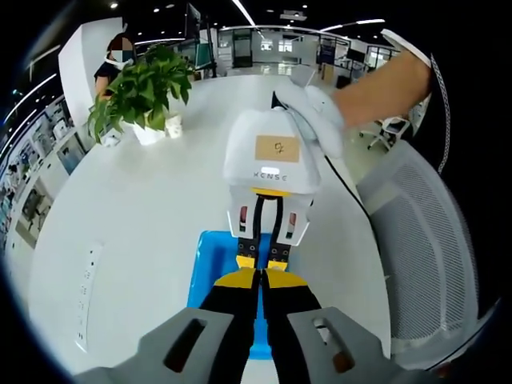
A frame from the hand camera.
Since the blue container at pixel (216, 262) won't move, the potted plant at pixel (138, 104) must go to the right in the image to meet it.
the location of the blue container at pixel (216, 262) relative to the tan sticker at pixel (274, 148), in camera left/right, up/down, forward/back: 8 cm to the left, 13 cm down and 15 cm forward
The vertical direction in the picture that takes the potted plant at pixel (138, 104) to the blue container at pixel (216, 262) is down.
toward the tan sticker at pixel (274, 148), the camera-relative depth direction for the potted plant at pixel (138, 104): closer
